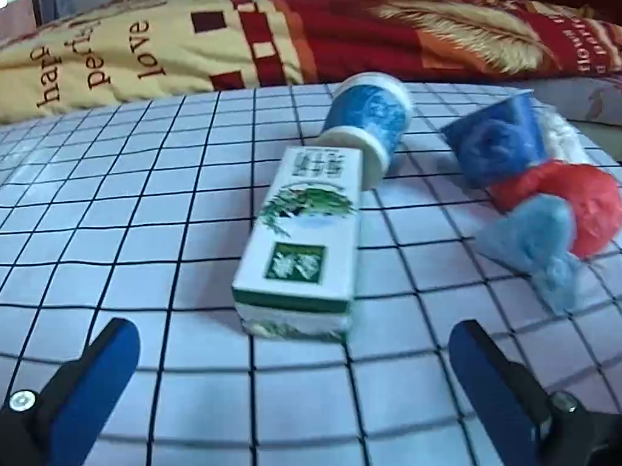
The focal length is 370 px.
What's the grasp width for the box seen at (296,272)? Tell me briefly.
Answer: Best guess: 2.0 inches.
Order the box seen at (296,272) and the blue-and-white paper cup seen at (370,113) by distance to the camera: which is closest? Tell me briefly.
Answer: the box
